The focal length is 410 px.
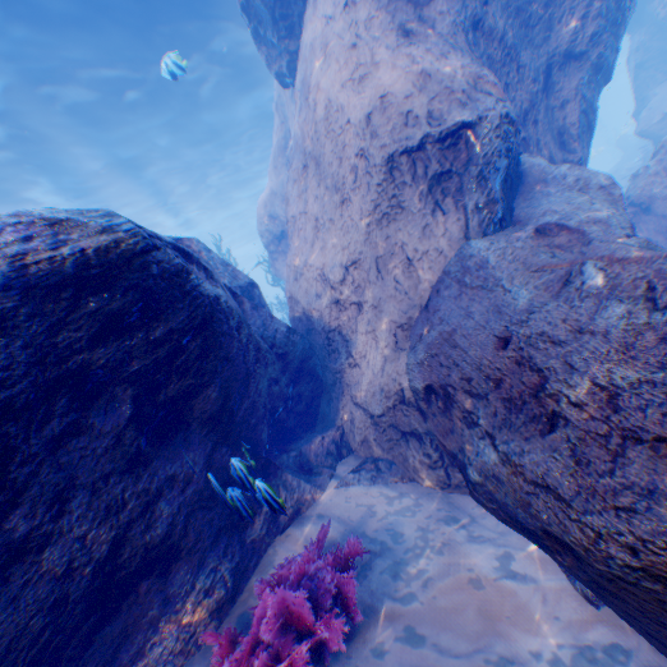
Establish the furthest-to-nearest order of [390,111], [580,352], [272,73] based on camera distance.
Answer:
1. [272,73]
2. [390,111]
3. [580,352]

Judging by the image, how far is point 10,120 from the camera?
14.1 meters

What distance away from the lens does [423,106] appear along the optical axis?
18.7 feet

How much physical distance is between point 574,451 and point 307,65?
7.43m

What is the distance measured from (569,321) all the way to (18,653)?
15.4 feet

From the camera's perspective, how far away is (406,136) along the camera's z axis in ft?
18.4

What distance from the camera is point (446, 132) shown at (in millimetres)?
5468

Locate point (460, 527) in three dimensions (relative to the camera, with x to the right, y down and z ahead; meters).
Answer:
(1.46, 2.23, 4.48)

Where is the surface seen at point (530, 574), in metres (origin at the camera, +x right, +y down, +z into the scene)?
(1.94, 2.37, 3.78)

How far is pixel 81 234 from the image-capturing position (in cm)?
309

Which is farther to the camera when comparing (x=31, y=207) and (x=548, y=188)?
(x=31, y=207)

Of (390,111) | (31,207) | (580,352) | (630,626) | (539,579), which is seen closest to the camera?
(580,352)

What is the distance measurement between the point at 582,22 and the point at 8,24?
514 inches

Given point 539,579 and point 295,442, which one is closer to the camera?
point 539,579

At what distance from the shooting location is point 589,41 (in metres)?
8.00

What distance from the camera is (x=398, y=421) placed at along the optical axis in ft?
17.6

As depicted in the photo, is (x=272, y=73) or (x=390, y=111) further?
(x=272, y=73)

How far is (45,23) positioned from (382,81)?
10.5 metres

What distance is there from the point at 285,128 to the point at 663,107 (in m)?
15.2

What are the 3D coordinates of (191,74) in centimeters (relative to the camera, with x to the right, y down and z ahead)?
(-517, -939, 1593)

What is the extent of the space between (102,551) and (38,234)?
247cm

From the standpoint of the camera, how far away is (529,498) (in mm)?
2867

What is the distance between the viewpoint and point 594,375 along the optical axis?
2795 mm
